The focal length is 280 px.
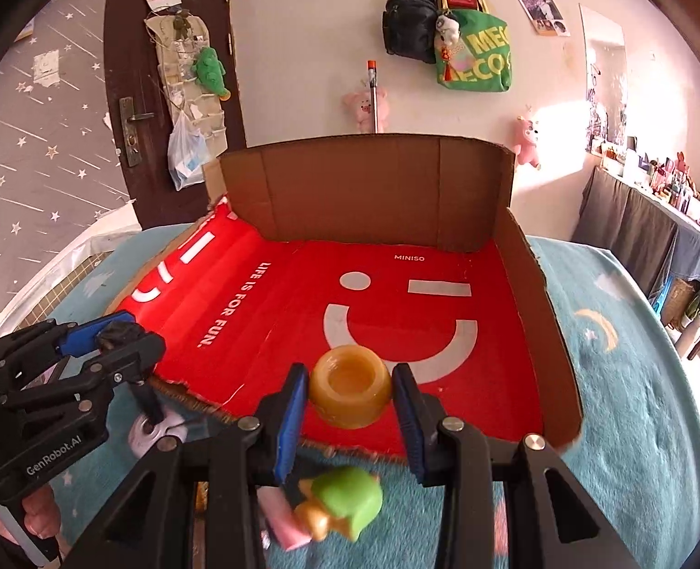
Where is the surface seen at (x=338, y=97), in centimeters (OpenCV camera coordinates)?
(-5.0, -88.0, 111.0)

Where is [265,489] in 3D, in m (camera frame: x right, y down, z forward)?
(-0.049, 0.117, 0.125)

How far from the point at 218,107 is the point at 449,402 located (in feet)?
4.491

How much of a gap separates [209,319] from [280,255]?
0.422 ft

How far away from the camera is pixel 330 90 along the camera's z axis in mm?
1094

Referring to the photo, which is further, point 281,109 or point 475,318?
point 281,109

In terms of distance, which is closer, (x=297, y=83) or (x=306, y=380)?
(x=306, y=380)

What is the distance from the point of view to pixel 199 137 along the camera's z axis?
84.6 centimetres

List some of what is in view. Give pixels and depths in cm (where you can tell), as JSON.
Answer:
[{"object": "teal counter", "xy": [624, 418]}, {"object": "yellow ring cup", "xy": [351, 385]}, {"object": "red cardboard tray", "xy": [441, 183], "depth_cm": 28.4}, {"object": "green toy", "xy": [349, 498], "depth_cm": 11.0}]

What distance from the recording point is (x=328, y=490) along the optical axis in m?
0.113

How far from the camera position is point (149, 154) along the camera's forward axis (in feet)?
2.434

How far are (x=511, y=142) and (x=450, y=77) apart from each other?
439mm

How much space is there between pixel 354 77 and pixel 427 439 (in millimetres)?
1384

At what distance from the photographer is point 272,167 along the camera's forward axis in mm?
324

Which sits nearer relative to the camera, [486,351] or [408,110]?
[486,351]

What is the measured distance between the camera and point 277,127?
125.9 cm

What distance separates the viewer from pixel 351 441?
158mm

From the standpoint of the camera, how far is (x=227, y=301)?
0.289m
